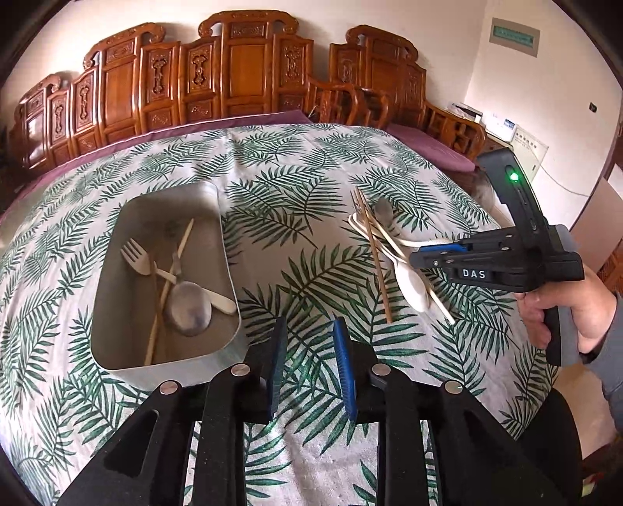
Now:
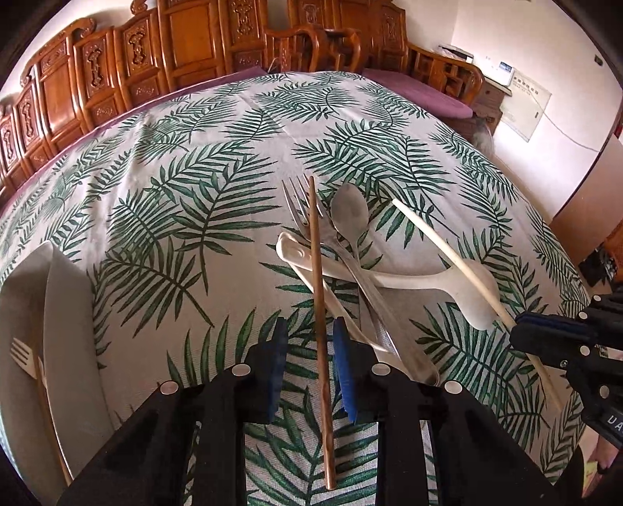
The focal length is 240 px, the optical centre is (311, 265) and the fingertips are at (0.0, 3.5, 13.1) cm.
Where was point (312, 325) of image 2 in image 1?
[368, 253]
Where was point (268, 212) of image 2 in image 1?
[340, 206]
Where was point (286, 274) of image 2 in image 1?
[354, 233]
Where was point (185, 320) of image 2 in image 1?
[300, 244]
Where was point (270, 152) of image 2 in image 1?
[335, 178]
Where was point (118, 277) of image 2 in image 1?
[245, 221]
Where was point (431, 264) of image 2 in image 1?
[425, 241]
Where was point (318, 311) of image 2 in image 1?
[373, 249]
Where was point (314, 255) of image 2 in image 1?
[367, 227]
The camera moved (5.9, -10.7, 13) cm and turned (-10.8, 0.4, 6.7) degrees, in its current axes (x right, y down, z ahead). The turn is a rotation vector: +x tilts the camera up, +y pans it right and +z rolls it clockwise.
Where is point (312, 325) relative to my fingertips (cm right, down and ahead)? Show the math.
Match in image 1: (368, 253)
Lens distortion: small
Without the rotation = (368, 253) rotated by (10.8, -0.4, -6.7) degrees = (363, 200)
Shift in y = 200 − 325 = -125 px
Pixels from centre = 200 − 265 = -65 px
Depth = (focal length × move down − pixels from centre × move ahead) / shift = (240 × (-10.7) − (-65) × 13) / (-125) = (-2568 − (-845)) / (-125) = -1723 / (-125) = 13.8 cm
Right of the camera = (x − centre x) × depth / focal length = (312 − 311) × 13.8 / 240 = 0.1 cm
Down from the camera = (y − centre y) × depth / focal length = (325 − 265) × 13.8 / 240 = 3.5 cm
From the fingertips = (right, down, depth) − fingertips = (0.1, 3.5, 13.8) − (0.0, 3.5, 13.1) = (0.1, 0.0, 0.7) cm
Between the fingers? maybe
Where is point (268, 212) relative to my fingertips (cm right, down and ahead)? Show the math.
Match in image 1: (340, 206)
Lens distortion: small
Without the rotation = (340, 206) rotated by (10.8, -0.4, -6.7) degrees = (330, 152)
Shift in x = 330 − 268 = 62 px
Pixels from centre = 330 − 311 = 19 px
Depth = (focal length × move right − pixels from centre × move ahead) / shift = (240 × 5.9 − 19 × 13) / 62 = (1416 − 247) / 62 = 1169 / 62 = 18.9 cm
Right of the camera = (x − centre x) × depth / focal length = (268 − 311) × 18.9 / 240 = -3.4 cm
Down from the camera = (y − centre y) × depth / focal length = (212 − 265) × 18.9 / 240 = -4.2 cm
From the fingertips = (right, down, depth) − fingertips = (-3.4, -4.2, 18.9) − (0.0, 3.5, 13.1) = (-3.4, -7.7, 5.8) cm
Between the fingers? no
